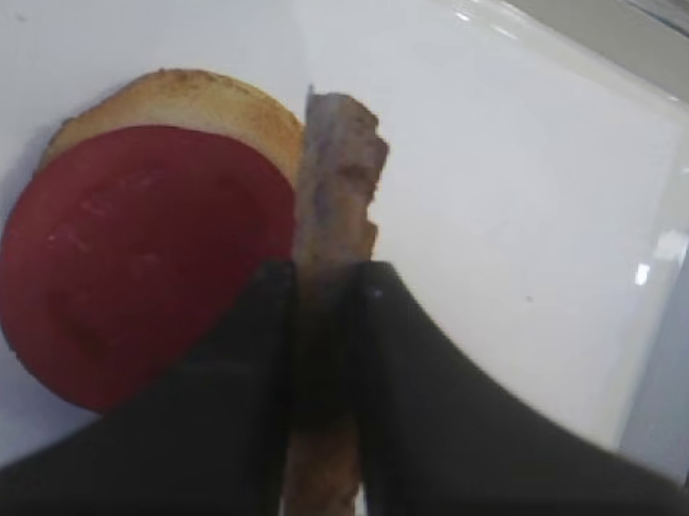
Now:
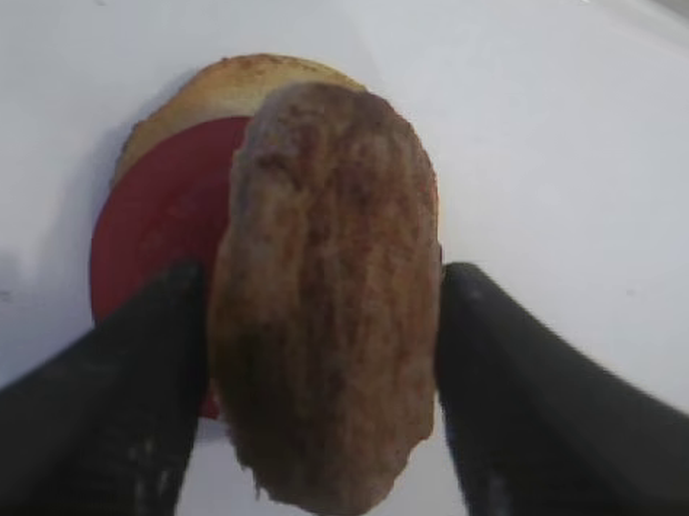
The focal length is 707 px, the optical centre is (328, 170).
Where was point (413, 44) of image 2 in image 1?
[337, 63]
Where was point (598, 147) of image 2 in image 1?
[504, 162]
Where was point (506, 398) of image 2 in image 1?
on the gripper
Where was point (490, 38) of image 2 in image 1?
[408, 60]
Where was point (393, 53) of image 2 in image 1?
[318, 70]
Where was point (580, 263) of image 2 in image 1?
[487, 268]
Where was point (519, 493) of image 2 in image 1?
on the gripper
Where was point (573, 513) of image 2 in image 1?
on the gripper
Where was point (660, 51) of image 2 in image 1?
[561, 77]
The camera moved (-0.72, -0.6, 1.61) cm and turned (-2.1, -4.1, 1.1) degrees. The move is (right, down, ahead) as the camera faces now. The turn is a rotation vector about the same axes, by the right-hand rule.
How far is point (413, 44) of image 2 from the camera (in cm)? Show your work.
Same point in image 1: (337, 63)
Lens distortion: small
With the camera's turn undone = (337, 63) rotated by (2.1, 4.1, -1.1) degrees = (386, 35)
Parallax in x = 386 - 413 = -27 px
Pixels from centre = 386 - 328 = 58 px
Depth = (focal length * move right - pixels from centre * move ahead) / parallax = (707 * (-0.72) - 58 * 1.61) / (-27) = (-509.04 - 93.38) / (-27) = -602.42 / (-27) = 22.3 cm
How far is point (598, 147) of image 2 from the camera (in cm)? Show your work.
Same point in image 1: (504, 162)
Lens distortion: small
With the camera's turn undone = (504, 162) rotated by (2.1, 4.1, -1.1) degrees = (559, 132)
Parallax in x = 559 - 598 = -39 px
Pixels from centre = 559 - 328 = 231 px
Depth = (focal length * move right - pixels from centre * move ahead) / parallax = (707 * (-0.72) - 231 * 1.61) / (-39) = (-509.04 - 371.91) / (-39) = -880.95 / (-39) = 22.6 cm
